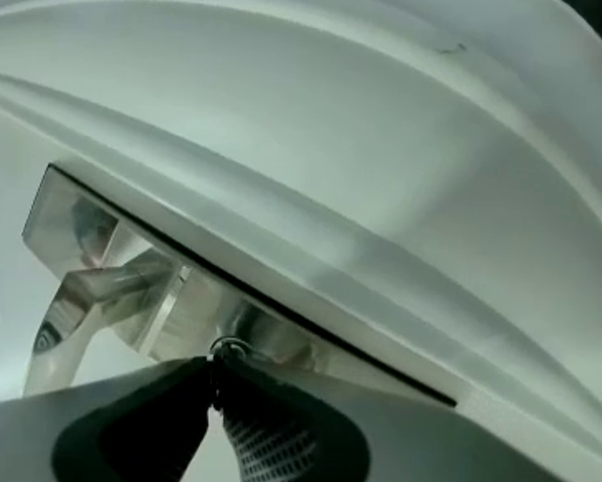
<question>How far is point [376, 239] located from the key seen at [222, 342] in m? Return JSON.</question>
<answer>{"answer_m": 0.089}</answer>
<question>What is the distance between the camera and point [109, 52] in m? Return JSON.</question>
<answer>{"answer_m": 0.088}</answer>
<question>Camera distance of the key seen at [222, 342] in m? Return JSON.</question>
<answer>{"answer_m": 0.121}</answer>
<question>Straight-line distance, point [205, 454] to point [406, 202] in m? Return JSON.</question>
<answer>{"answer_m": 0.182}</answer>
